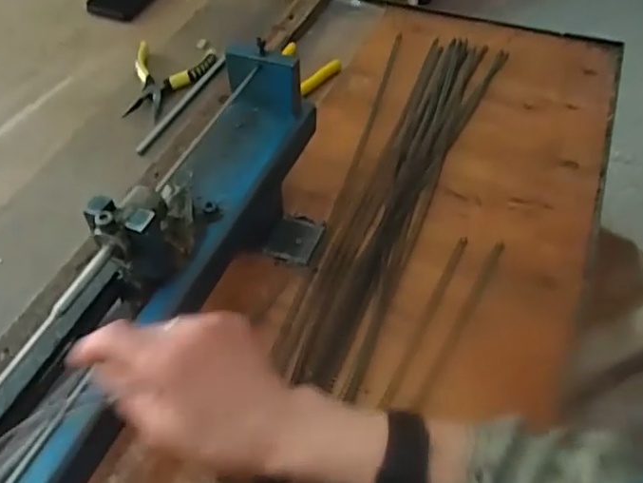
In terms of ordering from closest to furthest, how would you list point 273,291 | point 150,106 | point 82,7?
point 273,291
point 150,106
point 82,7

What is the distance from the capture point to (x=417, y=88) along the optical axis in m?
0.713

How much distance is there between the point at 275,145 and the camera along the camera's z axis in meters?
0.525

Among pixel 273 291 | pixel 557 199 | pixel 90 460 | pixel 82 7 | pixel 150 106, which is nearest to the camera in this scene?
pixel 90 460

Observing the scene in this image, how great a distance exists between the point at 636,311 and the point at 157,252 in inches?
21.68

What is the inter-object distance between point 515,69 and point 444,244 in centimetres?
30.6

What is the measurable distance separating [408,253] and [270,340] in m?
0.162

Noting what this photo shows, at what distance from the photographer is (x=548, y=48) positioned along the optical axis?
30.19 inches

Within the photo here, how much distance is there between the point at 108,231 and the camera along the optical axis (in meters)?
0.386

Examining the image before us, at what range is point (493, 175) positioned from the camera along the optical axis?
2.092 feet

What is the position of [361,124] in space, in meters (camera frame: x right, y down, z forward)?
(0.046, -0.136, 0.677)

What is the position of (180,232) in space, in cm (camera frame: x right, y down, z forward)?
(-11.0, -0.7, 44.8)

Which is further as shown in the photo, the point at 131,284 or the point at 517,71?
the point at 517,71

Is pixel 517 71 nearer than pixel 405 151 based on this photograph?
No

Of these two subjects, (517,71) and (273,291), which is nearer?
(273,291)

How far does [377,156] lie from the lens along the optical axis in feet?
2.102

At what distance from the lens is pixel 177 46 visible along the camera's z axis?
78.4cm

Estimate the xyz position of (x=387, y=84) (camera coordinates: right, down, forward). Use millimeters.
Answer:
(81, -193, 716)

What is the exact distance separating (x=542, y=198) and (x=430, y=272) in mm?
160

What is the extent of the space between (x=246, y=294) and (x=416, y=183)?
223 mm

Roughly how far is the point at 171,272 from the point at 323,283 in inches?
5.91

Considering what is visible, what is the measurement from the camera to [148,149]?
2.169ft

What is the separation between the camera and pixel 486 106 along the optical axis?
704 millimetres
